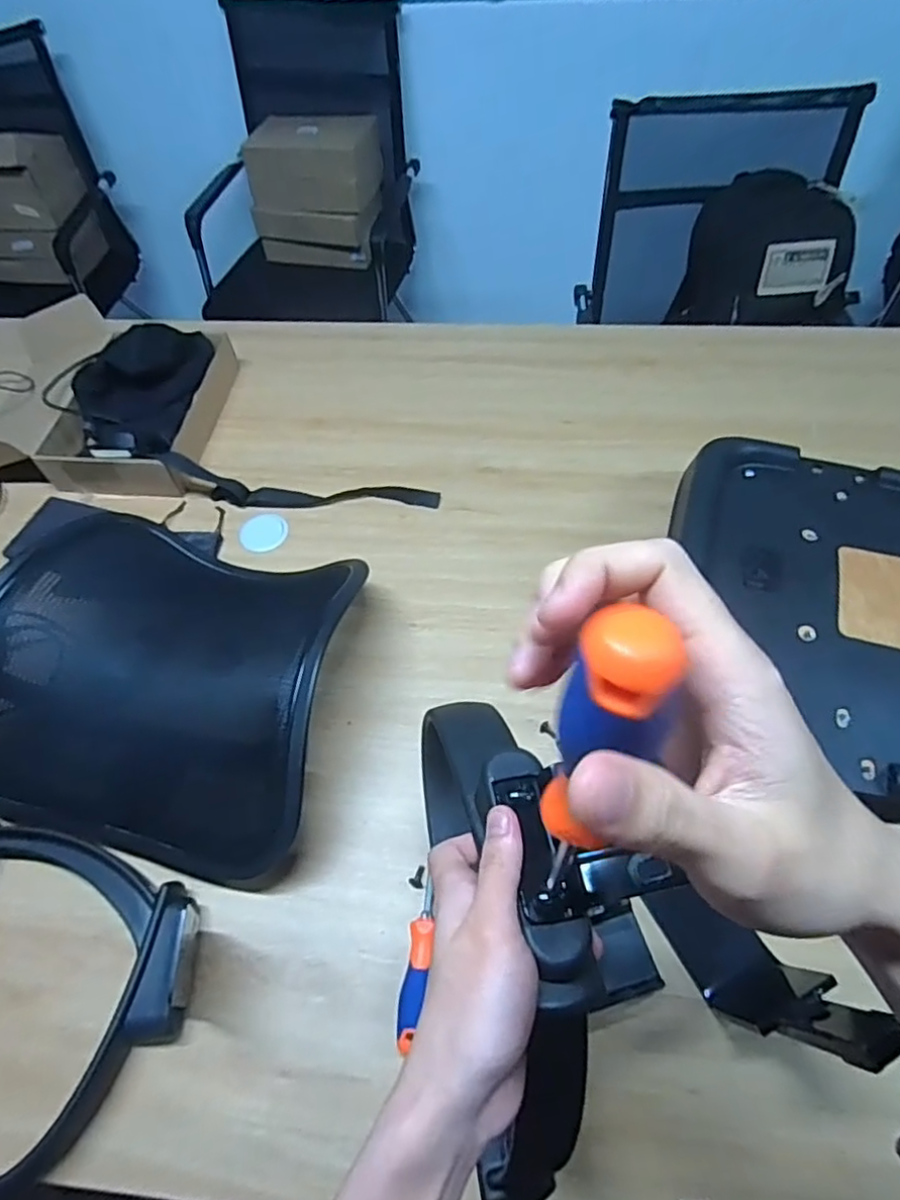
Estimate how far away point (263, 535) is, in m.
0.894
